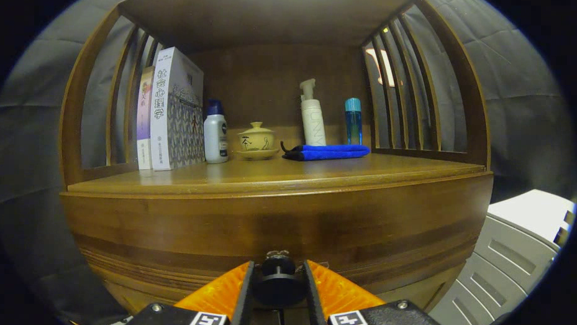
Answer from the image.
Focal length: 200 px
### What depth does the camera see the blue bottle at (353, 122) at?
416 mm

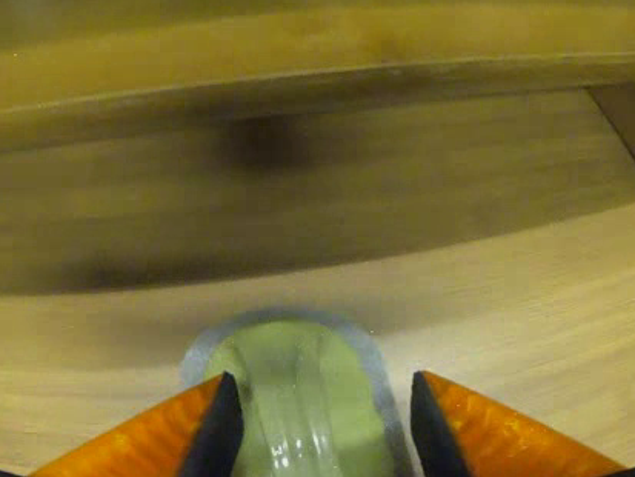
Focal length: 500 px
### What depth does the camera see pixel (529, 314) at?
195 mm

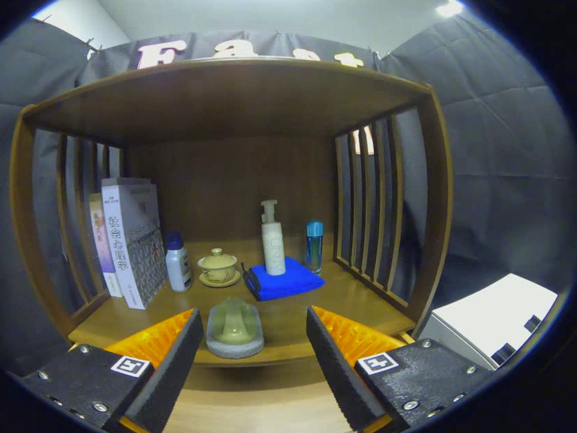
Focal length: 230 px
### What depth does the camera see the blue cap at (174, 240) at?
375 mm

